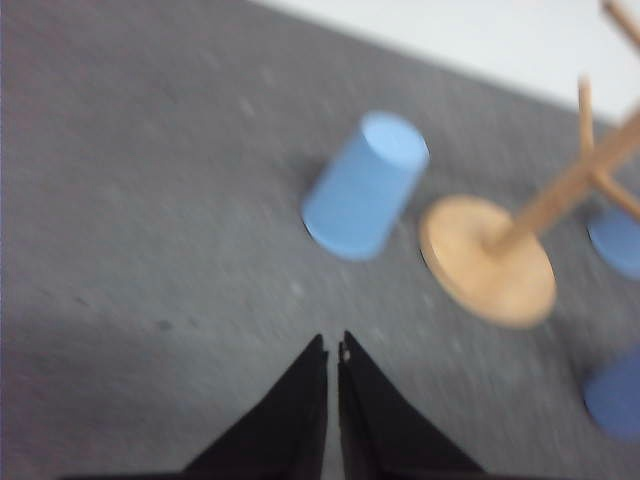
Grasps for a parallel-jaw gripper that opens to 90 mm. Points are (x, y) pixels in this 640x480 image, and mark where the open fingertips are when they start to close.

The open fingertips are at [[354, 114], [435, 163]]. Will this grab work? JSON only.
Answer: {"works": false, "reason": "misses"}

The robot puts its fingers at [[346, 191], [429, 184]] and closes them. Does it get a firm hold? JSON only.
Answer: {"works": true}

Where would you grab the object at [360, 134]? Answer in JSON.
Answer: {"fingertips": [[330, 146], [421, 198]]}

